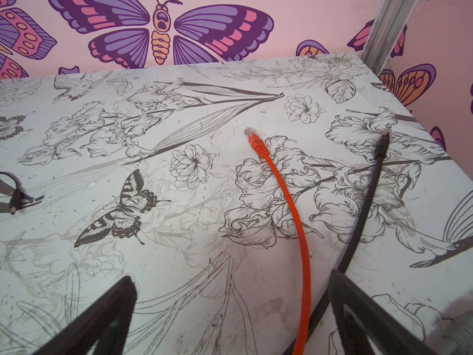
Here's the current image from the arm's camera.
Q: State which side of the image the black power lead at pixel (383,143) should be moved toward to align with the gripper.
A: Left
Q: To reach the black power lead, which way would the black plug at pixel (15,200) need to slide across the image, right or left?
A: Right
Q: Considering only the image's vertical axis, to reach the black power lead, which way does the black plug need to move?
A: Up
